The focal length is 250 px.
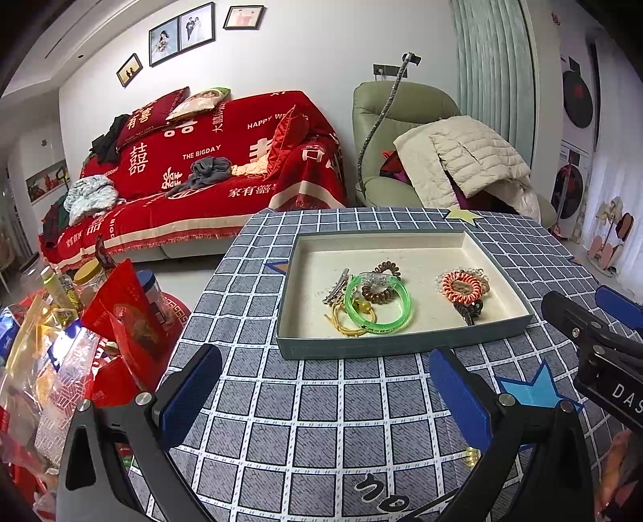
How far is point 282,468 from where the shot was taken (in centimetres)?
14.9

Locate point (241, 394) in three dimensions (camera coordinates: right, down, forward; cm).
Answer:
(-7.8, 11.3, 20.6)

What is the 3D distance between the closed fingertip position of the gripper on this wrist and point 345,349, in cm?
10.4

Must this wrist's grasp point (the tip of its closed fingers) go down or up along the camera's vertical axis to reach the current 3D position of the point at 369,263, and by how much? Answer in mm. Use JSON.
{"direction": "up", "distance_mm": 51}

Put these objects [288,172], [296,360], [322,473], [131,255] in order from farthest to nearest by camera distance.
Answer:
[131,255], [288,172], [296,360], [322,473]

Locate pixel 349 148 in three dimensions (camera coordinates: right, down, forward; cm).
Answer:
(18.3, -91.8, 163.5)

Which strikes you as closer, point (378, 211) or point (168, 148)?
point (378, 211)

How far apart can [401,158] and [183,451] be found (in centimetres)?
101.9

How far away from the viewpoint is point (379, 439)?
0.547 feet

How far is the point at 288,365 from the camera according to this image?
234 mm

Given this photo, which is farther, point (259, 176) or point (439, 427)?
point (259, 176)

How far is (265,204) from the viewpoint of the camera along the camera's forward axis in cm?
104.1

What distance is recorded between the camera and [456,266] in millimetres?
348

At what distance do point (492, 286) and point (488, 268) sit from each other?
0.094ft

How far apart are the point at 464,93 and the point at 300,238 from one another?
1869 millimetres

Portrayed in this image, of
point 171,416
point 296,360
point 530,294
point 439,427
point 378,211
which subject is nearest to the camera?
point 171,416

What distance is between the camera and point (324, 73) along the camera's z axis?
134.8 centimetres

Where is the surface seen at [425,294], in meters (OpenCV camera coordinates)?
(0.129, 0.026, 0.299)

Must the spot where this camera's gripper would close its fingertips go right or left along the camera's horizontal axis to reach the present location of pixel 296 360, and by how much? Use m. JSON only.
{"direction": "left", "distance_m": 0.027}

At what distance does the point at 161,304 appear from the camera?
0.516 metres

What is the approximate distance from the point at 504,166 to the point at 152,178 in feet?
6.899

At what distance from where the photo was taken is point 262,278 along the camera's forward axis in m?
0.352

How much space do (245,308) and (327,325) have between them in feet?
0.358

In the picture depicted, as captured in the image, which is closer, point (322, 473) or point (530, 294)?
point (322, 473)

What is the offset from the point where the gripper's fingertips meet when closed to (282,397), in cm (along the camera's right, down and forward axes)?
(-3.8, 7.7, 7.4)

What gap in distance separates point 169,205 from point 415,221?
1.209 m

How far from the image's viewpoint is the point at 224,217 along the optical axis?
1061 mm
